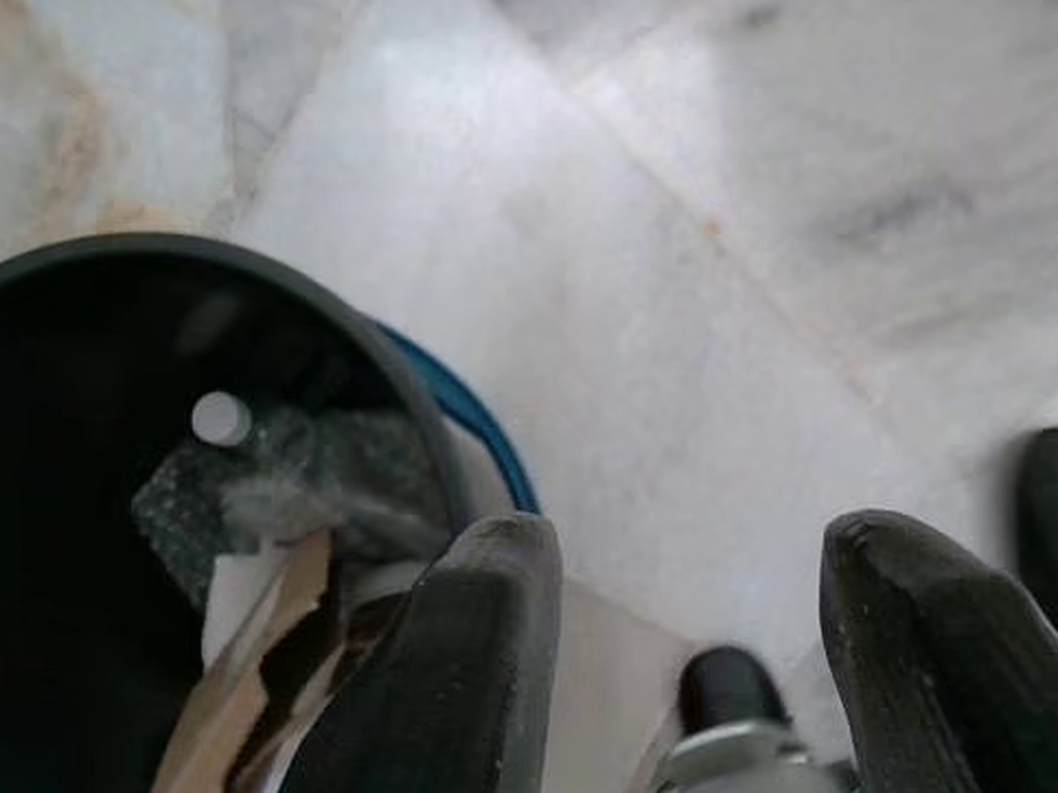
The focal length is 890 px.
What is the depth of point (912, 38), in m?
0.62
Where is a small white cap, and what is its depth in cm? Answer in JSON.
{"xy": [217, 417], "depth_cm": 48.6}
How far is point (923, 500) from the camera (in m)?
0.61
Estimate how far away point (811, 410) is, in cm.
61.8
